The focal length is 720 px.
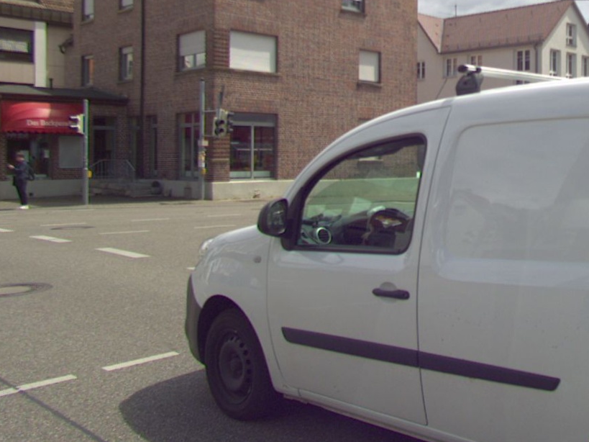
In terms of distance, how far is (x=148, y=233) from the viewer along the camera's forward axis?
16035mm

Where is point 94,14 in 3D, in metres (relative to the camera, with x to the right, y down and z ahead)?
(-8.80, -9.15, 34.10)

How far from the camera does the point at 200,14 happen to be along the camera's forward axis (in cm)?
2688

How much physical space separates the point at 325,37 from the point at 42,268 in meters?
20.4

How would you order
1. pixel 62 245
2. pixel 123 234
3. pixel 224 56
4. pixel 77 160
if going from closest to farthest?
pixel 62 245
pixel 123 234
pixel 224 56
pixel 77 160

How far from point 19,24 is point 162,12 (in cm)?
1884

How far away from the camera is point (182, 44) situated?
28.3 m

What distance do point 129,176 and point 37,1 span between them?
62.5 ft

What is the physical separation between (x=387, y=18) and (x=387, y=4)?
1.89ft

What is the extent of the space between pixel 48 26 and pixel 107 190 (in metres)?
19.4

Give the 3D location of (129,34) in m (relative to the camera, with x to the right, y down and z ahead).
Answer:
(-6.71, -7.62, 31.43)

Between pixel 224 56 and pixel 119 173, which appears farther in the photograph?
pixel 119 173

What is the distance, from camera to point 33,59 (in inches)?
1775

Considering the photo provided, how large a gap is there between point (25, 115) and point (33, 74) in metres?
17.4

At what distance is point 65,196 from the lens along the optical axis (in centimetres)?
3082

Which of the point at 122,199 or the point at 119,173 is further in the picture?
the point at 119,173

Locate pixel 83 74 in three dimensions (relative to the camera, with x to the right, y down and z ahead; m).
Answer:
(-9.54, -6.71, 35.52)

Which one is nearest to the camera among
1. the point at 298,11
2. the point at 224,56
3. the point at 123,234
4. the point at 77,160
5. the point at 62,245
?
the point at 62,245

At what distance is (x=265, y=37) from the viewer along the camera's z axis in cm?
2759

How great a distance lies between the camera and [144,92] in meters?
30.6

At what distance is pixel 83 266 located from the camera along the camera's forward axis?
1084 cm

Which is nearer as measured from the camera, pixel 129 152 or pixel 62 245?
pixel 62 245

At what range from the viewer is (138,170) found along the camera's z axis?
30812 millimetres
